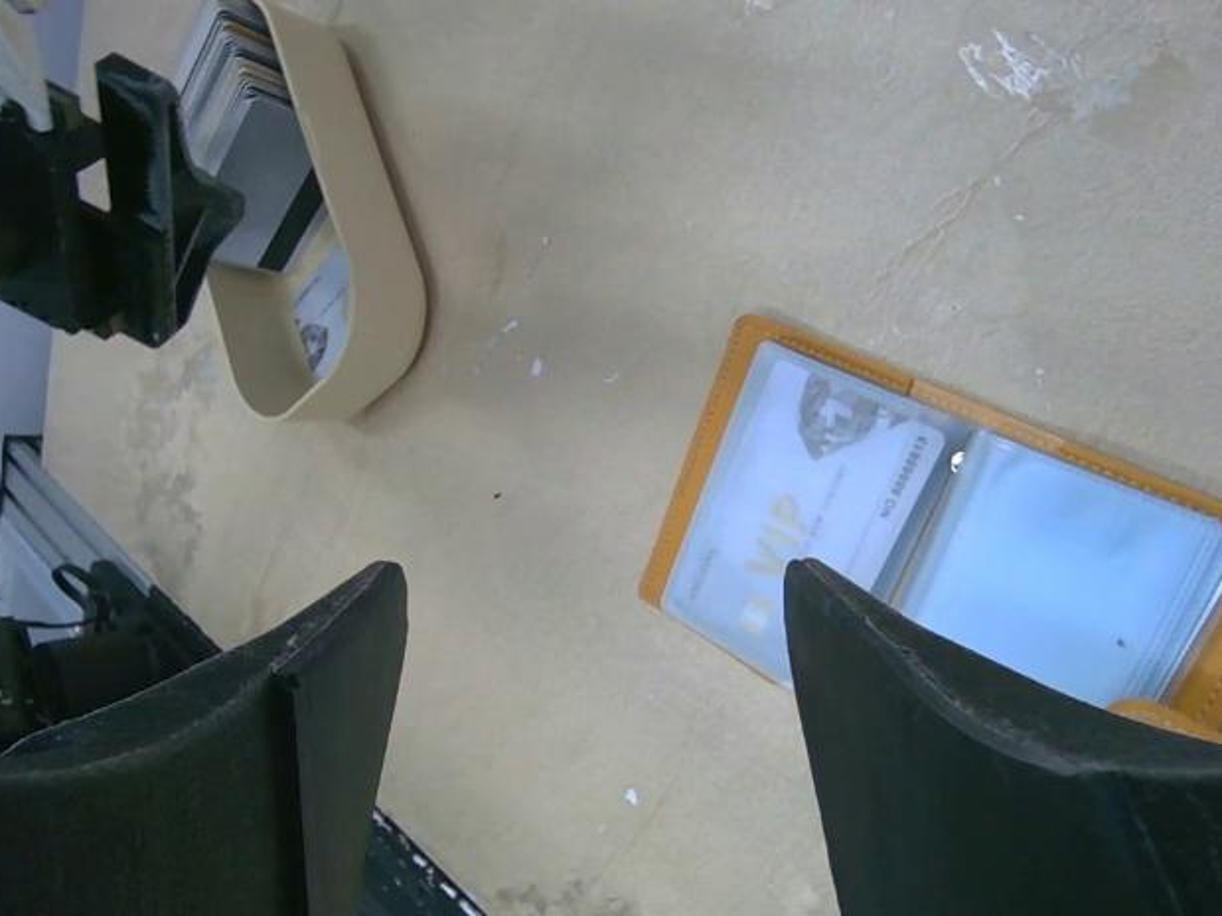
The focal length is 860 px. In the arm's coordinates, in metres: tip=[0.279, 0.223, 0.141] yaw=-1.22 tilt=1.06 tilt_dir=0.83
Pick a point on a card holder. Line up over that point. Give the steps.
Card holder: at (1124, 587)
Spot straight below the gripper: (862, 537)
Error right in the picture ≈ 0.064 m
Error up in the picture ≈ -0.009 m
Picture right, in the arm's axes = (cos(yaw), sin(yaw)) = (cos(-1.22), sin(-1.22)) = (0.344, -0.939)
Picture up, in the arm's axes = (-sin(yaw), cos(yaw)) = (0.939, 0.344)
Move = error right · picture right + error up · picture up = 0.064 · (0.344, -0.939) + (-0.009) · (0.939, 0.344) = (0.014, -0.063) m
Target = tip + move = (0.279, 0.223) + (0.014, -0.063) = (0.293, 0.160) m
Distance to move = √(0.014² + (-0.063)²) = 0.065 m
Already lined up (within 0.02 m)? 0.065 ≥ 0.02, so no
